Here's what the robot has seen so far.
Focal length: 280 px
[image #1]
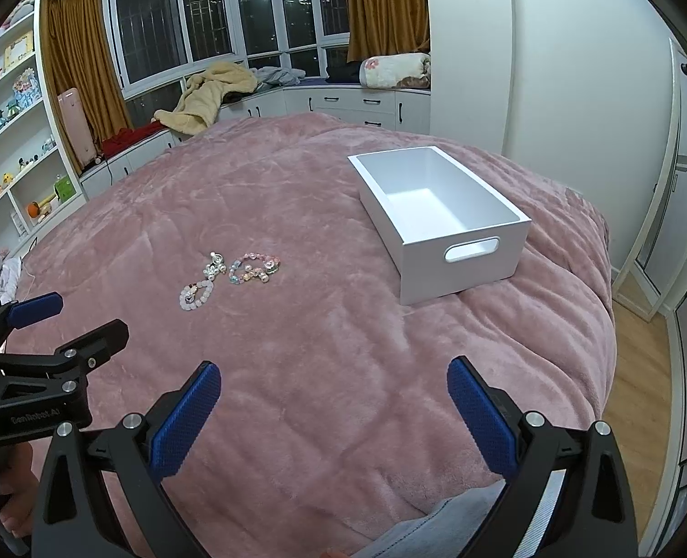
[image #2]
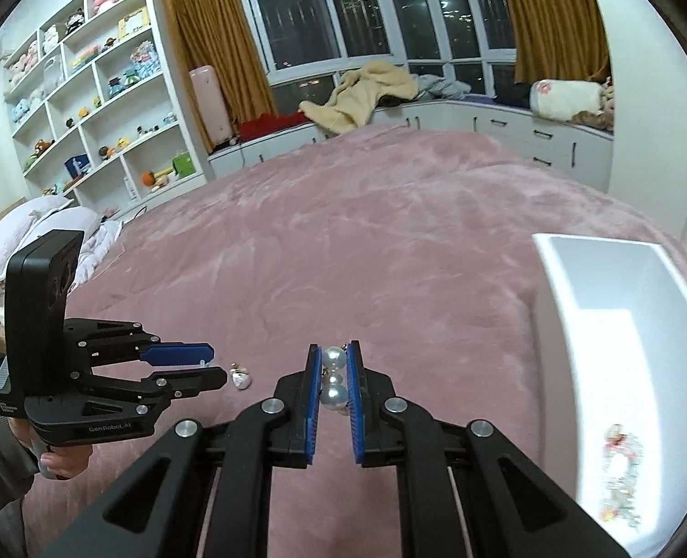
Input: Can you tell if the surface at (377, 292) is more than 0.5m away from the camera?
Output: nope
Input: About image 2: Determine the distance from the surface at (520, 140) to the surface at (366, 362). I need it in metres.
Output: Straight line: 1.729m.
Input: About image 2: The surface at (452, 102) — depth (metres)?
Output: 1.667m or so.
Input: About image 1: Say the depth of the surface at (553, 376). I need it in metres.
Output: Somewhere near 0.221m.
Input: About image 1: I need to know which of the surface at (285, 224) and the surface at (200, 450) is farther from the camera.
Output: The farther one is the surface at (285, 224).
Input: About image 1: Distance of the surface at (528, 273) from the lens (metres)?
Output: The surface at (528, 273) sits about 0.349m away.
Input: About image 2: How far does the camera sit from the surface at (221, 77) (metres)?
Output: It's about 1.422m away.
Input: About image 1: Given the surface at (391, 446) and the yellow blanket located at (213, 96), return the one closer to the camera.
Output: The surface at (391, 446), by the look of it.
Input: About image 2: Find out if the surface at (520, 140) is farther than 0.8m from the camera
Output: yep
